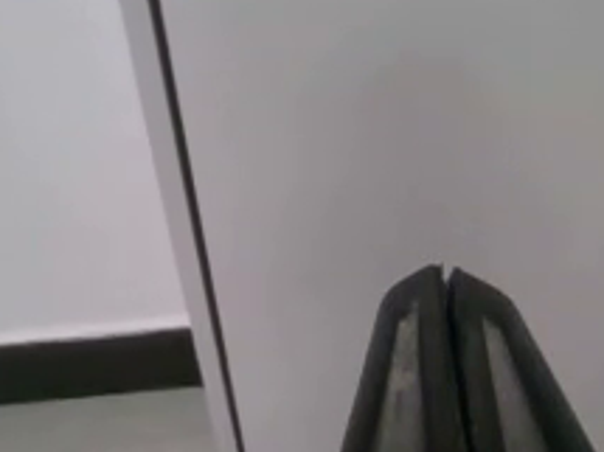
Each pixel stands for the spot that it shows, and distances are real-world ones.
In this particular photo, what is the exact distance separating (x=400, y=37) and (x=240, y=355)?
14.9cm

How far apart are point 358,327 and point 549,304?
8.1 cm

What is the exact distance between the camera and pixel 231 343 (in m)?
0.374

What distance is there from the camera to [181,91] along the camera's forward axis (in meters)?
0.302

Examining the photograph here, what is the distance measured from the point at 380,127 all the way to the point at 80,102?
308mm

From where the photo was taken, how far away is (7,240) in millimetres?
633

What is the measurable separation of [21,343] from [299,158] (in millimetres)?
421

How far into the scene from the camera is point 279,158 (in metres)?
0.321

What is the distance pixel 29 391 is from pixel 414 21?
503 mm

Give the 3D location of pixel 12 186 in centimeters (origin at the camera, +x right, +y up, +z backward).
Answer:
(-18.2, 2.3, -60.9)

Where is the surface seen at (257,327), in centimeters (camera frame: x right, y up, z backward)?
(-1.7, -4.1, -37.0)

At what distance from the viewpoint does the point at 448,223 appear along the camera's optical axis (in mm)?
345

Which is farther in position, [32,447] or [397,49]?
[32,447]

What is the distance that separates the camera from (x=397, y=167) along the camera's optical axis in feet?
1.075

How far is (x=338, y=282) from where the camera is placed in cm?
35.9

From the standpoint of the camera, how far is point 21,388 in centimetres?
69.3

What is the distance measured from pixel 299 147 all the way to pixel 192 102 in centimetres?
3.9

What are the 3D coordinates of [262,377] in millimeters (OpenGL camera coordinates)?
(-16, -65, -388)

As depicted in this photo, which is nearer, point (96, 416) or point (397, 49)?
point (397, 49)

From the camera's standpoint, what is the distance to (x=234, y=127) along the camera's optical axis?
1.023 feet
